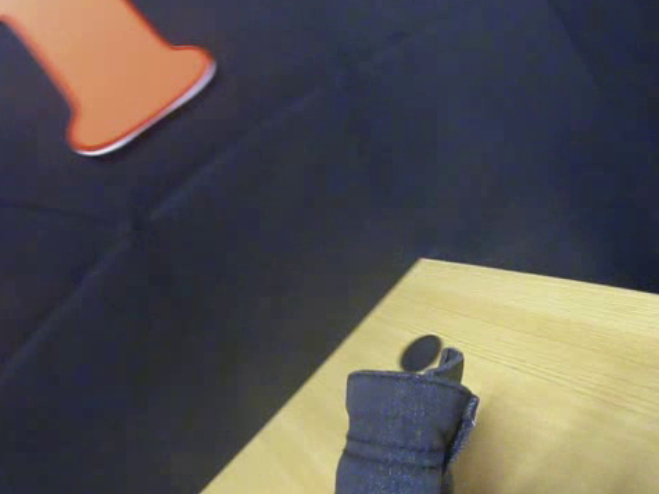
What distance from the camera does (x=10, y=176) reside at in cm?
37.8

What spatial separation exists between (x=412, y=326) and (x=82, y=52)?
541 mm

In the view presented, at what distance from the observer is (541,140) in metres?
0.616

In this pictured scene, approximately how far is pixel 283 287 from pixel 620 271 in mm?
566

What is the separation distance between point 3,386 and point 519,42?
2.736ft

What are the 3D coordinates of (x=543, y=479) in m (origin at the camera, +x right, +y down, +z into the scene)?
(0.141, 0.170, 0.231)

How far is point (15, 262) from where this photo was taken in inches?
15.19

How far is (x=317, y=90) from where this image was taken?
1.884ft

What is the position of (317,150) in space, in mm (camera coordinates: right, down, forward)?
(-18, -147, 585)

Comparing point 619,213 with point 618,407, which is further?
point 619,213

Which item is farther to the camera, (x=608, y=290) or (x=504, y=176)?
(x=504, y=176)

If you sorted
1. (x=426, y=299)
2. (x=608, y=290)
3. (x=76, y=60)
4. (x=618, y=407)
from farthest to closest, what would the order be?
(x=426, y=299), (x=76, y=60), (x=608, y=290), (x=618, y=407)

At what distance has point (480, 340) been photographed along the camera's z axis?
1.334 feet

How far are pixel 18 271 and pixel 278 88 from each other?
15.44 inches

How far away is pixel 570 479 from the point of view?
217 millimetres

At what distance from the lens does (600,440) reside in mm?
229

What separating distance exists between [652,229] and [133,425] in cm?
85.3

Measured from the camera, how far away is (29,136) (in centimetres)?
38.6

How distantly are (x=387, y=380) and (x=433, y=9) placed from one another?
2.162 feet

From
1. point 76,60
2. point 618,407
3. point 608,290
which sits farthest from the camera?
point 76,60

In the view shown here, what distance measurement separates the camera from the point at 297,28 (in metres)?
0.548

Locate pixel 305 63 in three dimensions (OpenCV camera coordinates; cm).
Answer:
(-3.7, -28.6, 56.0)

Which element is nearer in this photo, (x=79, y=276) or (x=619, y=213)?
(x=79, y=276)
